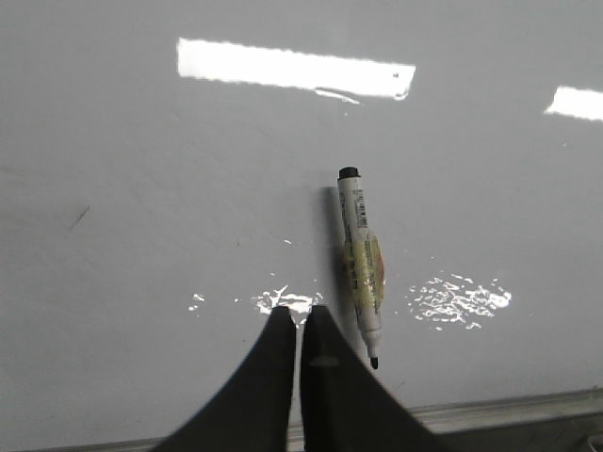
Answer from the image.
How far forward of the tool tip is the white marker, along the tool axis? 16.7 centimeters
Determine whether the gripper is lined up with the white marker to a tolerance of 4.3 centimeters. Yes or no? no
